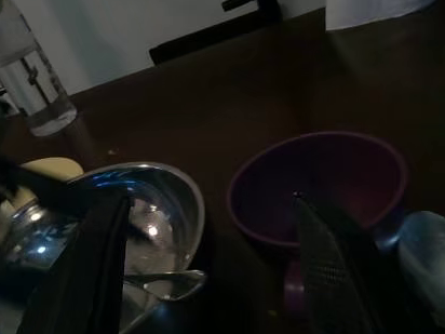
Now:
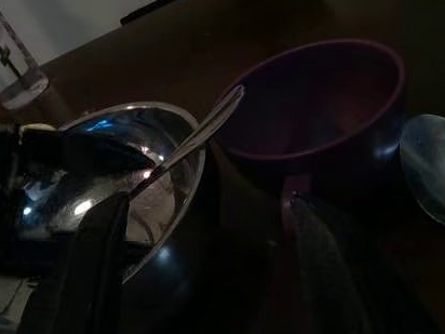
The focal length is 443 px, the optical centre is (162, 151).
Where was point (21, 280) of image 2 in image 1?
hidden
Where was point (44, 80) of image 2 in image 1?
[73, 111]
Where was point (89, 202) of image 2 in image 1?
hidden
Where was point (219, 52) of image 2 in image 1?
[242, 109]
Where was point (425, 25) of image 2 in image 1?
[437, 113]
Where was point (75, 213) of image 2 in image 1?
hidden
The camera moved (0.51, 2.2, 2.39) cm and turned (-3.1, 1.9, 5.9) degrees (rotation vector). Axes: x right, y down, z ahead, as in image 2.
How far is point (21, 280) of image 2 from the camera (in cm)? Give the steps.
Same point in image 1: hidden, so can't triangulate
Depth ≈ 23.8 cm
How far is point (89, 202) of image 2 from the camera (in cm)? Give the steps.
Same point in image 1: hidden, so can't triangulate
Depth ≈ 25.4 cm
